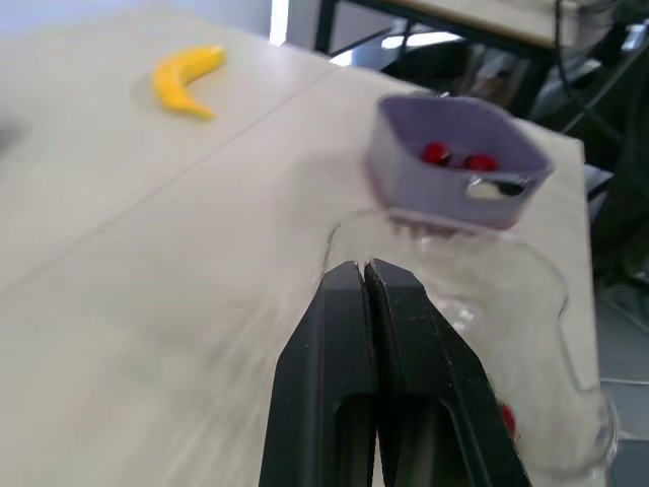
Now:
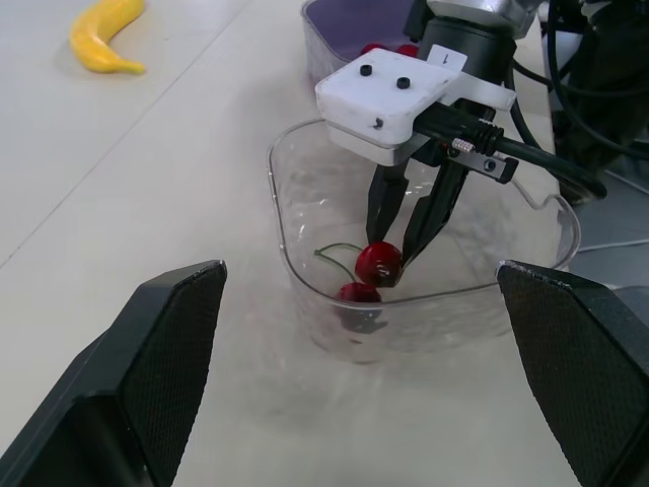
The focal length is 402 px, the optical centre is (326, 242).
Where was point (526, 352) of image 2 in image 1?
on the gripper
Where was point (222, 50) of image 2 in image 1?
[289, 116]
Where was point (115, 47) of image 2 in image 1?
[190, 91]
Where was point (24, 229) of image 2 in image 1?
[67, 246]
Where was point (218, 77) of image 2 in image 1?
[281, 141]
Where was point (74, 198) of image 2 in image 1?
[122, 226]
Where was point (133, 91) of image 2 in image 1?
[199, 136]
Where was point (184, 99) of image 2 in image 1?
[246, 154]
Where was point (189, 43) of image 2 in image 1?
[259, 103]
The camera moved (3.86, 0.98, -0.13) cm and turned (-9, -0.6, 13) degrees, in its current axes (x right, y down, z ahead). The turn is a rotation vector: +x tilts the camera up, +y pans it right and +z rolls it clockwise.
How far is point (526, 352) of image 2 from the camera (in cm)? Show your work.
Same point in image 1: it moves with the camera, so can't triangulate
Estimated depth ~ 8.8 cm
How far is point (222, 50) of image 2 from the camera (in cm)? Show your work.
Same point in image 1: (289, 116)
Lens distortion: small
Without the rotation = (289, 116) rotated by (9, 0.6, -13) degrees = (255, 55)
Parallax in x = 255 - 222 = 33 px
Pixels from centre = 255 - 326 = -71 px
Depth = (focal length * move right - pixels from centre * move ahead) / parallax = (402 * 3.86 - (-71) * (-0.13)) / 33 = (1551.72 - 9.23) / 33 = 1542.49 / 33 = 46.7 cm
